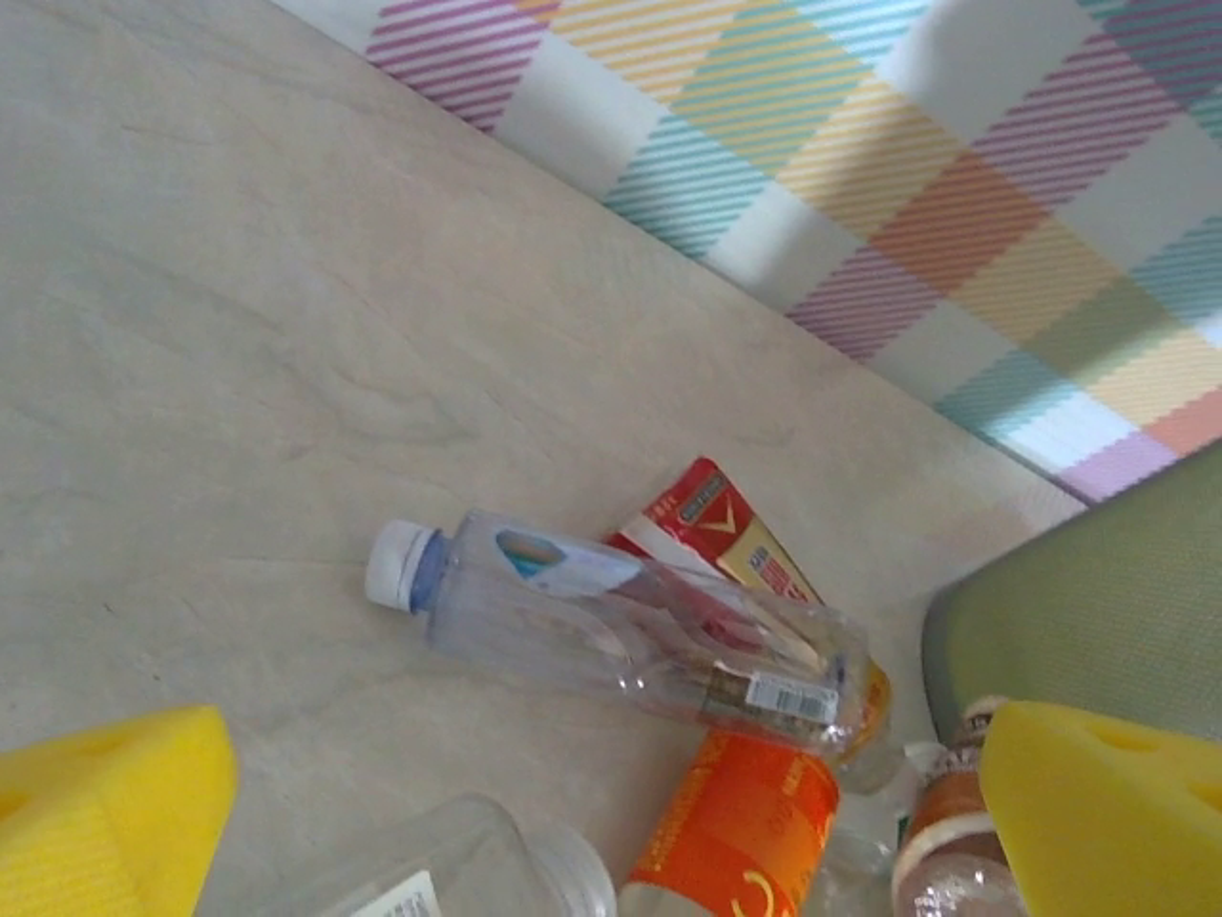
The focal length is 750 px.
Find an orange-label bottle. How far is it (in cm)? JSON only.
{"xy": [736, 845], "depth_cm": 25.7}
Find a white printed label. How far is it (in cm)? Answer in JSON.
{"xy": [787, 696], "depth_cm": 25.3}
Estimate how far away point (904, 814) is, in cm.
32.2
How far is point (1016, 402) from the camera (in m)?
0.65
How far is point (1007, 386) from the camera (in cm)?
63.8
